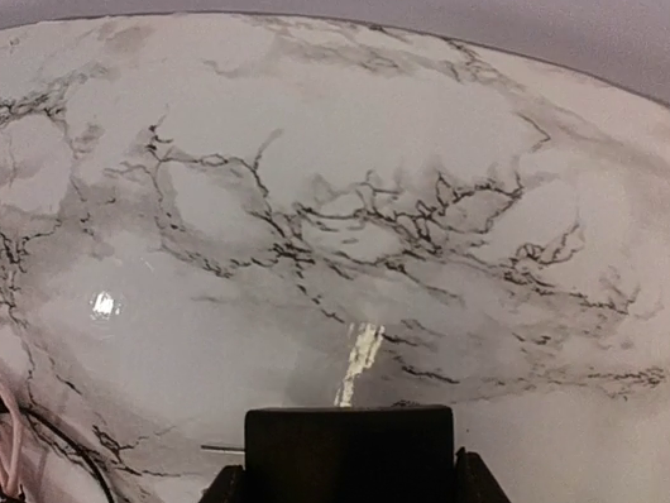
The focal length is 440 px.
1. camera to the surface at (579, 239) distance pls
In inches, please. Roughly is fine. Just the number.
5
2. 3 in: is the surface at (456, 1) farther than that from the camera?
yep
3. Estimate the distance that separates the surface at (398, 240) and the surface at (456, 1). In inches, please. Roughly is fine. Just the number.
4
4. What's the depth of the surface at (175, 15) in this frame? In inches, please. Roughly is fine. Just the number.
8
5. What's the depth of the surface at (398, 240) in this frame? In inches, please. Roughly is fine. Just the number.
6
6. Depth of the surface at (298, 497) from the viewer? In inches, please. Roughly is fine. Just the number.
3
